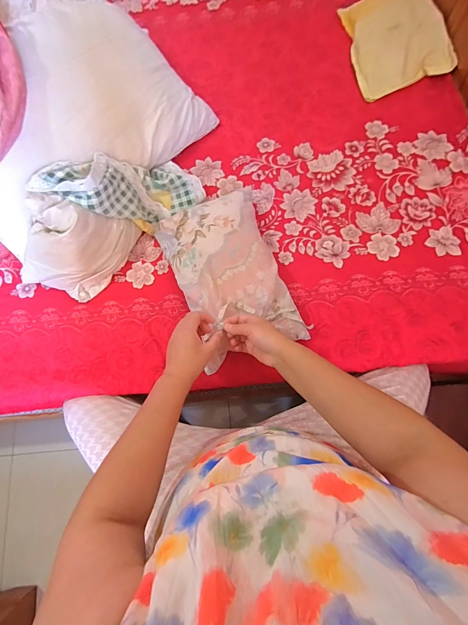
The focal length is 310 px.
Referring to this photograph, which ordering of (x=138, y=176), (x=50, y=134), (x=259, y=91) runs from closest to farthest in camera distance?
(x=50, y=134) → (x=138, y=176) → (x=259, y=91)

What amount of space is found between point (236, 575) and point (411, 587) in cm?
11.9

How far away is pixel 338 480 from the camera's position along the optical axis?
294 millimetres

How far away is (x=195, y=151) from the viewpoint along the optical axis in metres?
0.863

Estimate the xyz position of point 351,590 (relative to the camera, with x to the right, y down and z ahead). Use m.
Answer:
(0.081, 0.194, 0.212)

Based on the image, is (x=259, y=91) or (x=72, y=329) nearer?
(x=72, y=329)

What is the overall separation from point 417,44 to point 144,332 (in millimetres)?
1051

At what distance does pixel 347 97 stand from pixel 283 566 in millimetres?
1079

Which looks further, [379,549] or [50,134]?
[50,134]

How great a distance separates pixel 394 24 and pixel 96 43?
80.8cm

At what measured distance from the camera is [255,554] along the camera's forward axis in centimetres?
24.6

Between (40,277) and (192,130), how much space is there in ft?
1.763

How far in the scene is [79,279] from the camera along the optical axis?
0.689m

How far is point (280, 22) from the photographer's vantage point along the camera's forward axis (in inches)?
39.86

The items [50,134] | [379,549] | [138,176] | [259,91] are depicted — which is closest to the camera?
[379,549]

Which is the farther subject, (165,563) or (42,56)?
(42,56)

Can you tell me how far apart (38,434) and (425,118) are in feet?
5.188

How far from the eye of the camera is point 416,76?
91.8cm

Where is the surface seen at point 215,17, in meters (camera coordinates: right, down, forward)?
(-0.066, -0.924, 1.022)

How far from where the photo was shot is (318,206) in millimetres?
808

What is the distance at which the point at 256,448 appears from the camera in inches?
16.66

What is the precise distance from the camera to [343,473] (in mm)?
305

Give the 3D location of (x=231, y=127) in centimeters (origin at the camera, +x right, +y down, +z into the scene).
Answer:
(-1.3, -50.9, 88.6)
